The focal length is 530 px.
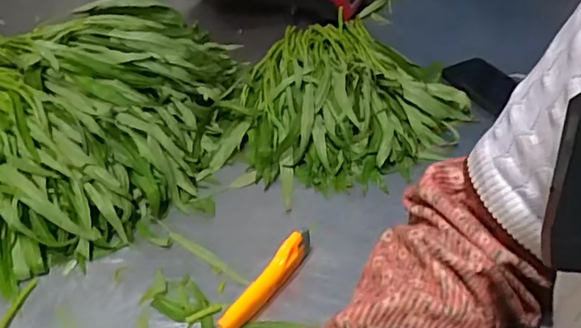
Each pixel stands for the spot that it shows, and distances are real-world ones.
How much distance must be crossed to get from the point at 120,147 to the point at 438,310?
44.2cm

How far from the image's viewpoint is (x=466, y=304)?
29.2 centimetres

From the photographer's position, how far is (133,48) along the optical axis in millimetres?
698

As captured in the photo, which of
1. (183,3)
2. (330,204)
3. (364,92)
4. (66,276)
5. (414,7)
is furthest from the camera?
(183,3)

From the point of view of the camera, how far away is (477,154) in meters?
0.321

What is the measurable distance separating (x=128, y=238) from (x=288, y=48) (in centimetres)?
40.5

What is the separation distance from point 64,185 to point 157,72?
0.667 feet

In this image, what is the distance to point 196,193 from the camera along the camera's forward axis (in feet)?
2.107

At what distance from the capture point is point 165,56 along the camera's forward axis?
71.4 cm

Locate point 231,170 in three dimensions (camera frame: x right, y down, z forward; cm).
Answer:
(-7.5, 0.9, 67.3)

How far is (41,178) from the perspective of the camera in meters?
0.566

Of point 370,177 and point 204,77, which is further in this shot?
point 204,77

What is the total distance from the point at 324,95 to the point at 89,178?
30.1 cm

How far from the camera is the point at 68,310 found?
52.5cm

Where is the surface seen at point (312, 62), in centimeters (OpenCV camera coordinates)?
(3.4, -15.2, 80.2)

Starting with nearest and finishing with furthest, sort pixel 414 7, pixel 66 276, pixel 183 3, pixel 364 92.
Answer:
pixel 66 276 < pixel 364 92 < pixel 414 7 < pixel 183 3

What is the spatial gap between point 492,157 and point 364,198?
1.069 feet

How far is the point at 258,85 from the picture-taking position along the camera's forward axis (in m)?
0.785

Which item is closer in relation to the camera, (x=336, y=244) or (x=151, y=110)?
(x=336, y=244)

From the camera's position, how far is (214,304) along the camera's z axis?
518 millimetres

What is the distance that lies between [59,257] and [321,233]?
282 mm

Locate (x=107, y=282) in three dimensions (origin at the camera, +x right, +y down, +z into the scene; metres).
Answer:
(-0.189, 0.122, 0.550)
